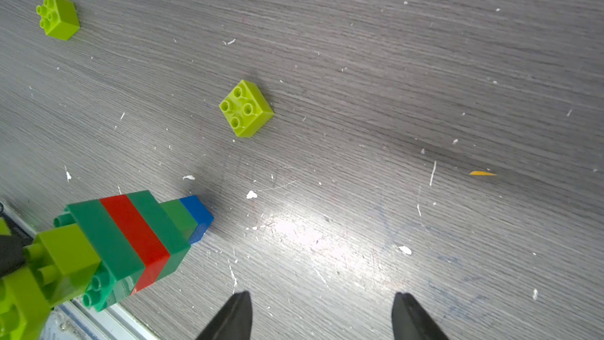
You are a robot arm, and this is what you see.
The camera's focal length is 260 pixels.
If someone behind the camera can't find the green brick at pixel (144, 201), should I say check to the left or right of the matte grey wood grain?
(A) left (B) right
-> A
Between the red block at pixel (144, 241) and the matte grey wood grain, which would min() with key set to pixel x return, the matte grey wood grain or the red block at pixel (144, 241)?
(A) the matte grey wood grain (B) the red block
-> B
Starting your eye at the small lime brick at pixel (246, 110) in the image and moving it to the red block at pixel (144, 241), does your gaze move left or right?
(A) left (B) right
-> A
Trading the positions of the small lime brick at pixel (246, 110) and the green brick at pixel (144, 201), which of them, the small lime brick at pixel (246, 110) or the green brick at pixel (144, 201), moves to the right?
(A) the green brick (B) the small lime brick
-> A
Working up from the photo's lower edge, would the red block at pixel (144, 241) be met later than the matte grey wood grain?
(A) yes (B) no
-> B
